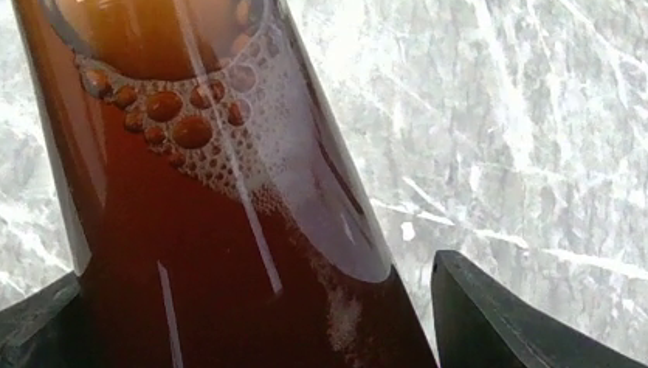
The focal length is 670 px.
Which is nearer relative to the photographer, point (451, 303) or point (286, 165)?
point (286, 165)

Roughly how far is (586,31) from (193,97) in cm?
30.2

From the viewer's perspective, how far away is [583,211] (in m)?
0.328

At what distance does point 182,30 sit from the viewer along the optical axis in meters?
0.089

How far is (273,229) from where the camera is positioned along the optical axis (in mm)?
97

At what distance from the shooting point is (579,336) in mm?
95

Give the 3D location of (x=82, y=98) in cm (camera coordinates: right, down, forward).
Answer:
(-3.3, -1.2, 9.0)

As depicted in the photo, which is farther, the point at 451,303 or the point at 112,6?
the point at 451,303

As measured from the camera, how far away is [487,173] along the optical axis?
1.012 feet

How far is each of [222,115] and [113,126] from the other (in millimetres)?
15

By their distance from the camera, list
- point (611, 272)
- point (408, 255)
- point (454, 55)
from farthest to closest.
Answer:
point (611, 272), point (454, 55), point (408, 255)

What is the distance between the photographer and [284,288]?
0.098 m

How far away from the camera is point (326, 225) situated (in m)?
0.102

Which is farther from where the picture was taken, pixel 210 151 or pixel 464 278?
pixel 464 278

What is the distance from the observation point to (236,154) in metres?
0.094

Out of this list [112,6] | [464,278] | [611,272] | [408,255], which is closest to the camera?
[112,6]

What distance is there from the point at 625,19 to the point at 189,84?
32.7 cm

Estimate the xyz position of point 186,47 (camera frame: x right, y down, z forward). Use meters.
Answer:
(-0.018, -0.018, 0.090)

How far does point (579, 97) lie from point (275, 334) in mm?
280

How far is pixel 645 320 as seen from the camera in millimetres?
336

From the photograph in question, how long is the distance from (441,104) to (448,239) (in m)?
0.060

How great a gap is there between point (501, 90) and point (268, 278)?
0.246 m

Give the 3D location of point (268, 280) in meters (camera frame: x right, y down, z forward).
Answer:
(-0.008, 0.014, 0.097)
